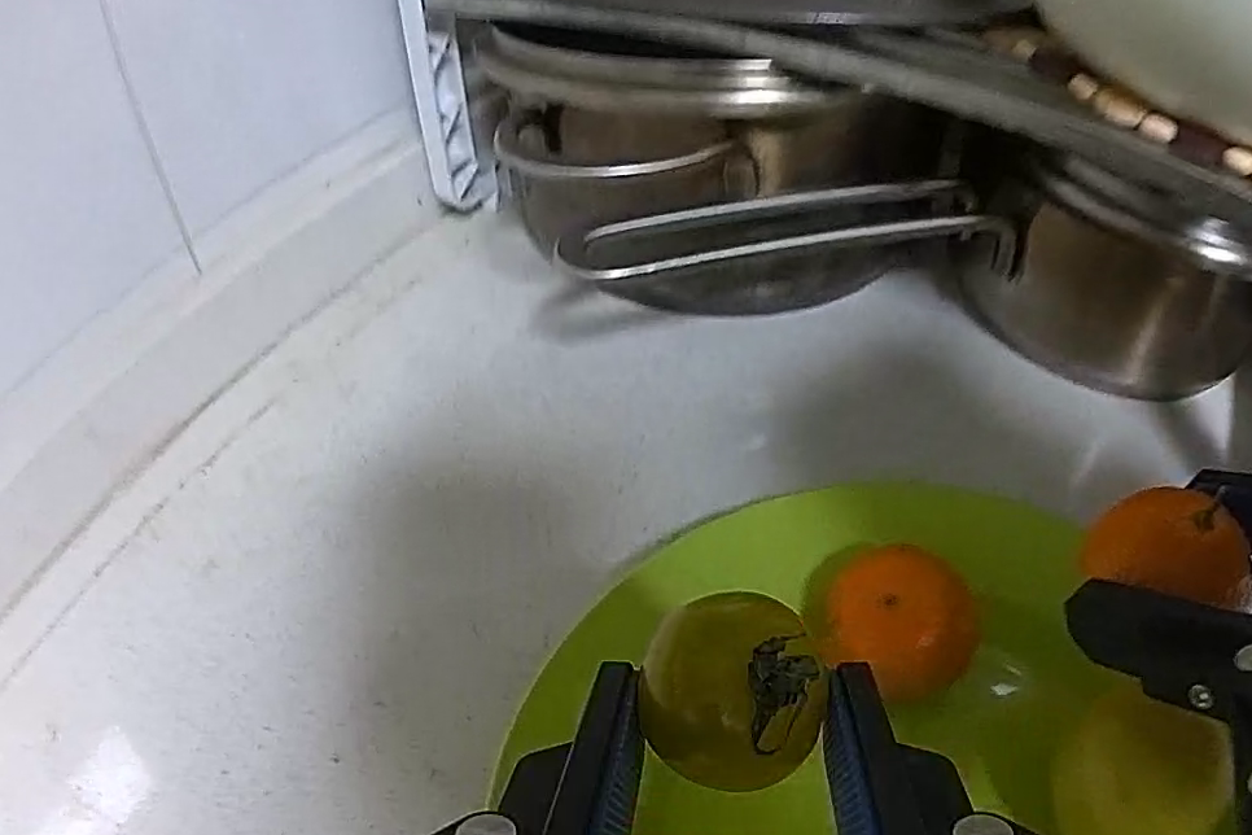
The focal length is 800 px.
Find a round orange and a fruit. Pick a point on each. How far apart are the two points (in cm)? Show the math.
Round orange: pixel (1177, 541), depth ≈ 14.0 cm
Fruit: pixel (730, 669), depth ≈ 10.6 cm
Offset in the image plane ≈ 8.9 cm
Depth offset = 14.0 − 10.6 = 3.4 cm
Distance = √(offset in the image plane² + depth offset²) = √(8.9² + 3.4²) = 9.5 cm
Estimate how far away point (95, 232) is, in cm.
22.0
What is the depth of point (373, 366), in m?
0.304
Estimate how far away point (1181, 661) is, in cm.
11.8
